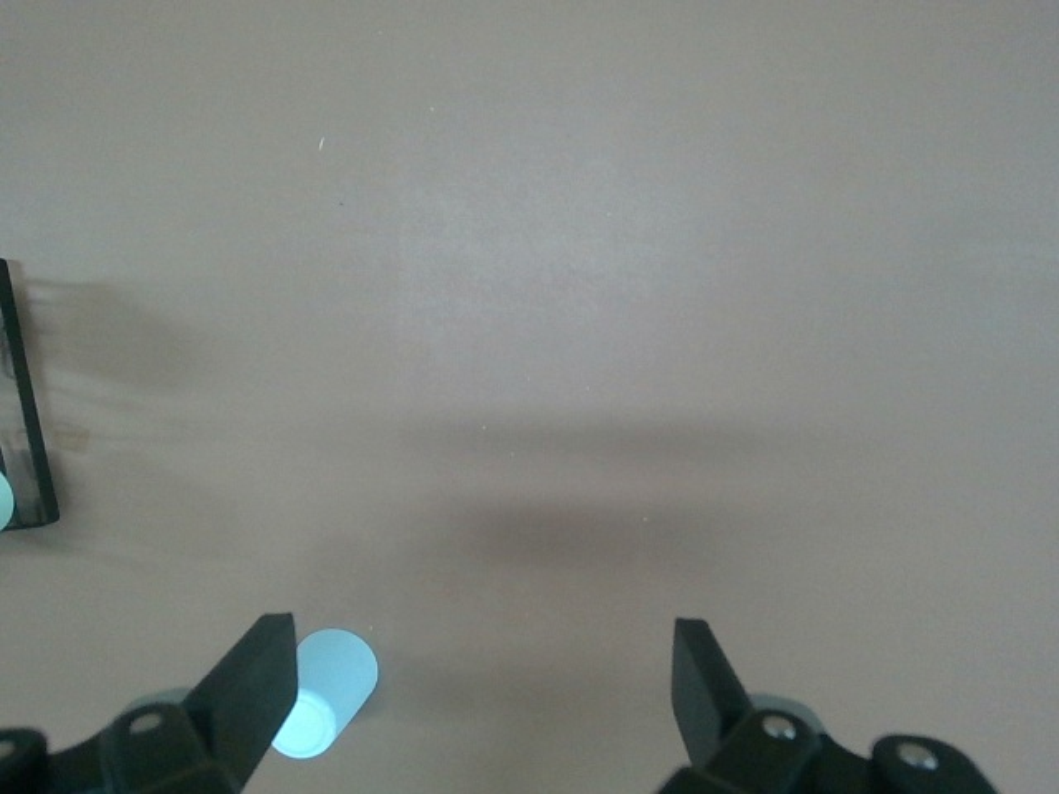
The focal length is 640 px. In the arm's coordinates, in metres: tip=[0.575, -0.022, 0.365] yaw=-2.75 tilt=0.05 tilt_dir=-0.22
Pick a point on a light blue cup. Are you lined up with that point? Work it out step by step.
Light blue cup: pixel (336, 660)
Where the gripper would land: (533, 431)
Error right in the image ≈ -0.163 m
Error up in the image ≈ -0.186 m
Image right, in the arm's axes = (cos(yaw), sin(yaw)) = (cos(-2.75), sin(-2.75)) = (-0.924, -0.382)
Image up, in the arm's axes = (-sin(yaw), cos(yaw)) = (0.382, -0.924)
Move = error right · image right + error up · image up = -0.163 · (-0.924, -0.382) + (-0.186) · (0.382, -0.924) = (0.080, 0.234) m
Goal = tip + move = (0.575, -0.022) + (0.080, 0.234) = (0.655, 0.212) m
Distance to move = √(0.080² + 0.234²) = 0.247 m
Lined up (within 0.02 m)? 0.247 ≥ 0.02, so no
